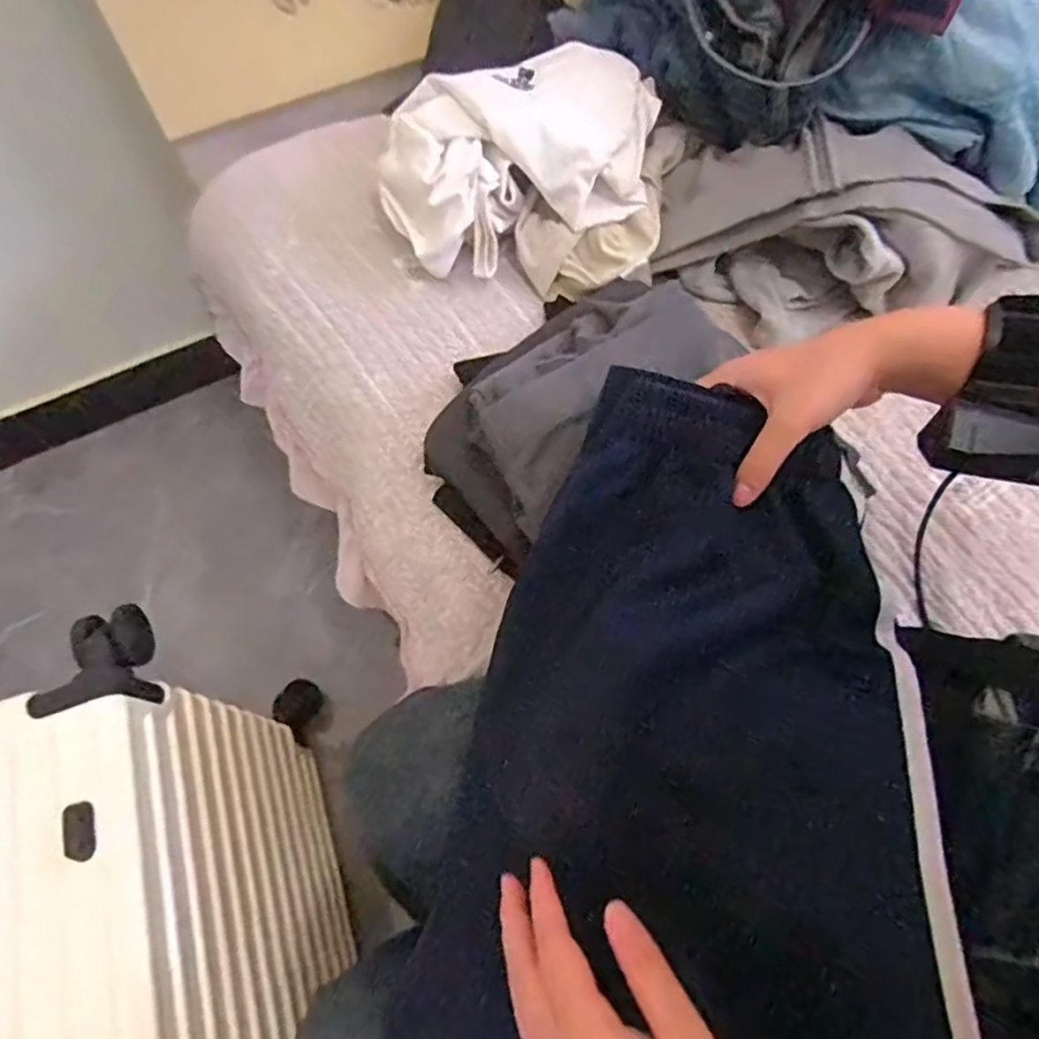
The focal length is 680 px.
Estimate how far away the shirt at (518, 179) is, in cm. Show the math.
Edges: (378, 160), (681, 160)
Physical span: about 29.6 cm
Apparent span = 681 - 378 = 303 px
Distance = focal length * physical span / apparent span = 680 * 29.6 / 303 = 66.4 cm
